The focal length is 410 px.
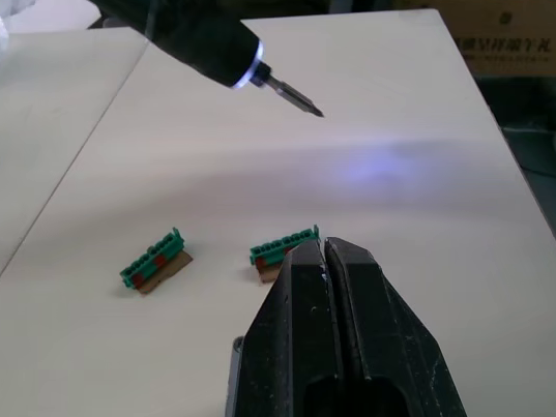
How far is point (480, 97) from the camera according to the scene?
0.382 meters

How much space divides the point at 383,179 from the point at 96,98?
1.095 ft

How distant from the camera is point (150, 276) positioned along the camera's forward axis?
0.893 feet

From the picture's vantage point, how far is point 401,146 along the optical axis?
0.344m

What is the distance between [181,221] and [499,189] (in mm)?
240

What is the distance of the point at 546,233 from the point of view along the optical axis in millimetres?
265

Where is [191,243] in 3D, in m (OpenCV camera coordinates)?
(-0.063, 0.026, 0.294)

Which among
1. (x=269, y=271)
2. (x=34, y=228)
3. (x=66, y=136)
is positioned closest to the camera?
(x=269, y=271)

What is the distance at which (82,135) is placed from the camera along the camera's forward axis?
0.410 m

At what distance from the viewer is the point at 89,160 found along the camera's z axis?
1.242 ft

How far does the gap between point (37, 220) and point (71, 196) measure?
33 millimetres

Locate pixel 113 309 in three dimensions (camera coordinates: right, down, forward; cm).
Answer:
(-10.7, 6.6, 26.1)

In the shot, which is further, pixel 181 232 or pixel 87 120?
pixel 87 120

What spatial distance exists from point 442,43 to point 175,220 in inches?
14.27

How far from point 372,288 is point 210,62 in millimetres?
165

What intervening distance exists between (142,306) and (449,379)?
0.768ft

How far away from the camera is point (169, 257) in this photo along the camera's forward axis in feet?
0.905

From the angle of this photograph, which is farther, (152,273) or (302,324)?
(152,273)

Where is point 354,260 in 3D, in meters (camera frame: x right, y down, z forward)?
(0.015, 0.010, 0.077)

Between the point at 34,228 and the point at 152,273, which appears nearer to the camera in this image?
the point at 152,273

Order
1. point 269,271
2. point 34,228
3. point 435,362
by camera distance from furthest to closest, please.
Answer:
point 34,228 → point 269,271 → point 435,362

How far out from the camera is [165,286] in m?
0.270

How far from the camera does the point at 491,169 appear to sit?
31.5 centimetres
